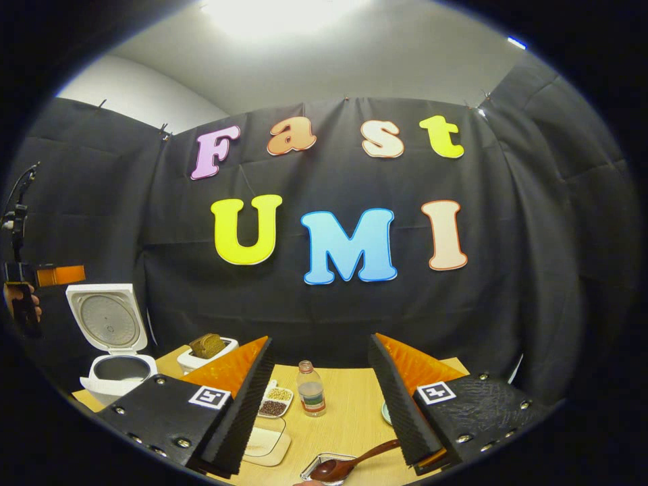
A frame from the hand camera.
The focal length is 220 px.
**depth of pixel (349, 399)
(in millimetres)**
447 mm

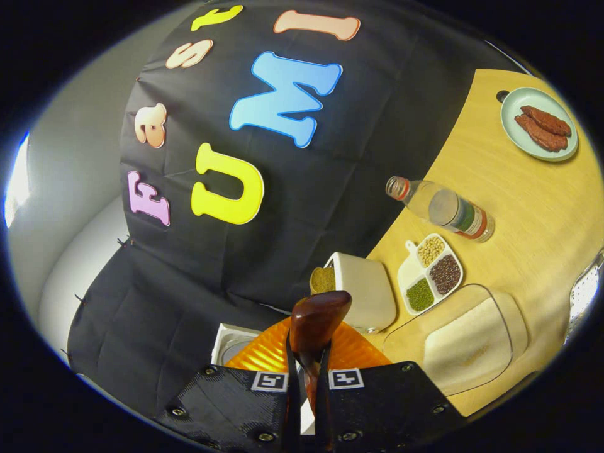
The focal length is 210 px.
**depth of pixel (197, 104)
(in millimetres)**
517 mm

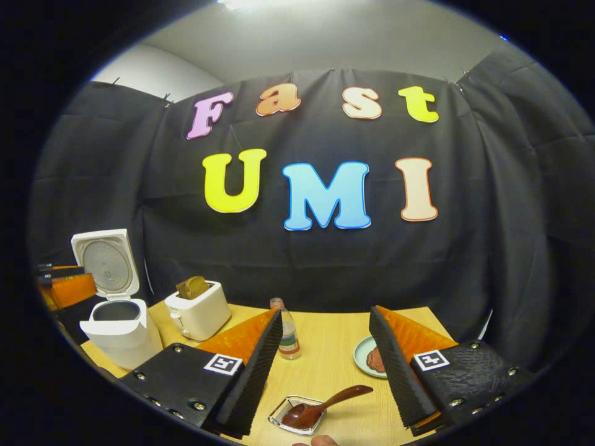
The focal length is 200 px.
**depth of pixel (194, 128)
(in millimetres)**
864 mm

